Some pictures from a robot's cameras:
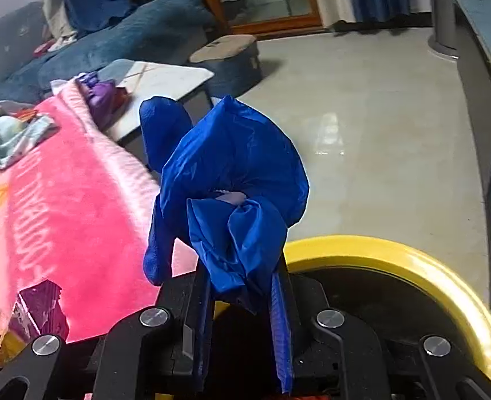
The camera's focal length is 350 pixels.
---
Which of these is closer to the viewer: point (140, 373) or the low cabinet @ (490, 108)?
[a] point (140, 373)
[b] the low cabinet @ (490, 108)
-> [a] point (140, 373)
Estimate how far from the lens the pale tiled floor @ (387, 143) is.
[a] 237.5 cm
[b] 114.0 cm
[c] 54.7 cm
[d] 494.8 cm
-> [b] 114.0 cm
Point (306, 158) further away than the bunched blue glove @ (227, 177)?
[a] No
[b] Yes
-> [b] Yes
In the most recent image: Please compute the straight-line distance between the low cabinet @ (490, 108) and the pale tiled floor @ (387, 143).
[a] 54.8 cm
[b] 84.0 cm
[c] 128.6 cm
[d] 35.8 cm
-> [a] 54.8 cm
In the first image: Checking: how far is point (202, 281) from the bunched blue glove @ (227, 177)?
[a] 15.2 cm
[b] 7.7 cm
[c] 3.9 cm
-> [c] 3.9 cm
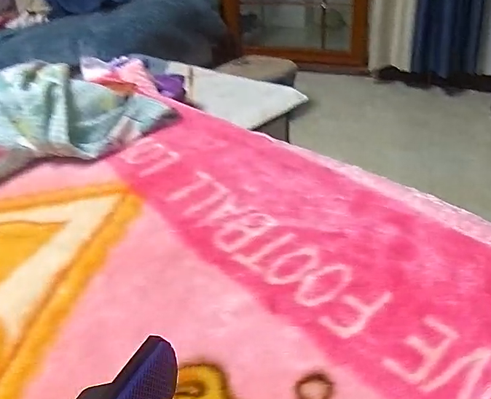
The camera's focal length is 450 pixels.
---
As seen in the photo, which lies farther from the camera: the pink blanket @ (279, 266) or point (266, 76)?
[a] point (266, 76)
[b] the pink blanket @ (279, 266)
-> [a] point (266, 76)
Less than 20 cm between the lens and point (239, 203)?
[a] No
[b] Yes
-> [a] No
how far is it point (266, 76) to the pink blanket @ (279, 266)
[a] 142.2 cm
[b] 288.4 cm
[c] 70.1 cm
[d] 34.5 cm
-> [a] 142.2 cm
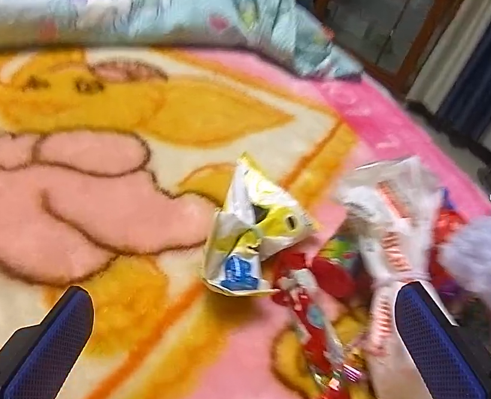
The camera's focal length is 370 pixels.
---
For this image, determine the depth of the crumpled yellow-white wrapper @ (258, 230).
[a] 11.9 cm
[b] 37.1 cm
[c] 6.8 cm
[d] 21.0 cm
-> [d] 21.0 cm
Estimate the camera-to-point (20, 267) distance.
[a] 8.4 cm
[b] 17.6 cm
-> [b] 17.6 cm
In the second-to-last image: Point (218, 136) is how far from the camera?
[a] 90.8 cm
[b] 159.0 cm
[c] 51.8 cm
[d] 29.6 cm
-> [c] 51.8 cm
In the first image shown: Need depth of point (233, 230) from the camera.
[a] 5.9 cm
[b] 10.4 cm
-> [b] 10.4 cm
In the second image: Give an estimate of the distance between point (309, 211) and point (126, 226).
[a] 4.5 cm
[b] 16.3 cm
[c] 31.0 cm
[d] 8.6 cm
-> [b] 16.3 cm
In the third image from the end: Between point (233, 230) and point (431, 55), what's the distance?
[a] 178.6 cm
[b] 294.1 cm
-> [a] 178.6 cm
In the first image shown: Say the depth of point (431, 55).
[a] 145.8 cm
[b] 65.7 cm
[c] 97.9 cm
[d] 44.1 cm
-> [a] 145.8 cm
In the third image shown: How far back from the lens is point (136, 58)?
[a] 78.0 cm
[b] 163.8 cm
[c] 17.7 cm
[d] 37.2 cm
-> [d] 37.2 cm
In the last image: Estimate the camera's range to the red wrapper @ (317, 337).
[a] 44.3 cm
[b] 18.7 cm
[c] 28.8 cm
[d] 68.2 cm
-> [b] 18.7 cm
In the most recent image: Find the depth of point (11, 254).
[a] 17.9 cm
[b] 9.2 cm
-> [a] 17.9 cm
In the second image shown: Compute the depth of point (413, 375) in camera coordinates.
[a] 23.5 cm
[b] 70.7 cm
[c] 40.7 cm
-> [a] 23.5 cm
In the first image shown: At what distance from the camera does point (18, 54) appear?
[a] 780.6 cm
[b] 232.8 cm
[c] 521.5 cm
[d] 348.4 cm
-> [b] 232.8 cm
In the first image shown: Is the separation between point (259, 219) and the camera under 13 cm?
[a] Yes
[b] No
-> [a] Yes
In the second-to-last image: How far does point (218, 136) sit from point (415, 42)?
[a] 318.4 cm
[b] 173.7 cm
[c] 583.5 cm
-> [b] 173.7 cm
